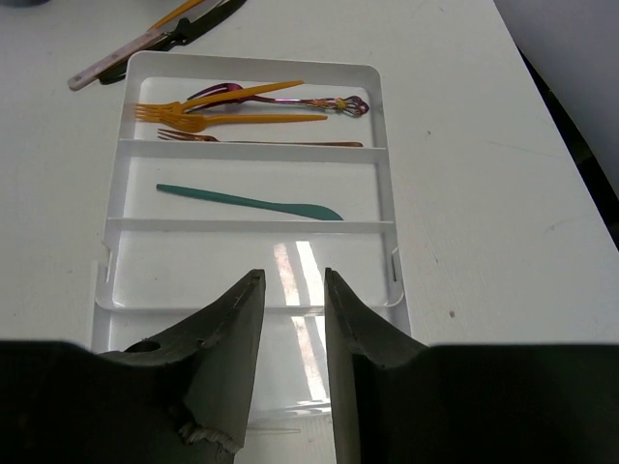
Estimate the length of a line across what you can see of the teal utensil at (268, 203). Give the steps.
Real span: about 18.7 cm
Edges: (157, 184), (340, 216)
Apparent span = sqrt((340 - 157)^2 + (216 - 184)^2) = 186 px
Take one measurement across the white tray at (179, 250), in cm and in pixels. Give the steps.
Real span: about 27.1 cm
Edges: (105, 230), (396, 249)
Apparent span = sqrt((396 - 105)^2 + (249 - 230)^2) = 292 px
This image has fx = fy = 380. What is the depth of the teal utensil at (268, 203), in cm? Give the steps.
Distance = focal length * real span / apparent span = 380 * 18.7 / 186 = 38.2 cm
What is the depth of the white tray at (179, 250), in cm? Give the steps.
Distance = focal length * real span / apparent span = 380 * 27.1 / 292 = 35.3 cm
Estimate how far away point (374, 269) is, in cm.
37.9
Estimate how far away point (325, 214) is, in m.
0.391
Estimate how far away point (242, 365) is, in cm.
10.5
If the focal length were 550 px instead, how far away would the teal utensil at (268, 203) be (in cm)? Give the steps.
Distance = focal length * real span / apparent span = 550 * 18.7 / 186 = 55.3 cm
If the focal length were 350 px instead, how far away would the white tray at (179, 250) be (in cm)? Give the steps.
Distance = focal length * real span / apparent span = 350 * 27.1 / 292 = 32.5 cm
